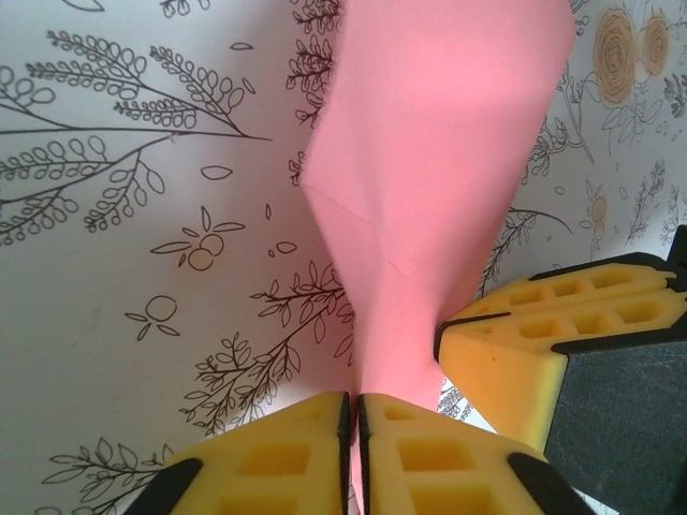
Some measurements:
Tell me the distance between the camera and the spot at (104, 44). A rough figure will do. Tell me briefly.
The spot at (104, 44) sits about 8 centimetres away.
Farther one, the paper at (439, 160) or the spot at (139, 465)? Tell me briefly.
Looks like the paper at (439, 160).
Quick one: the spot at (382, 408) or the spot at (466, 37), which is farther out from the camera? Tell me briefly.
The spot at (466, 37) is more distant.
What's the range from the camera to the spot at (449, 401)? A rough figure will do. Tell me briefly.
It's about 14 centimetres away.
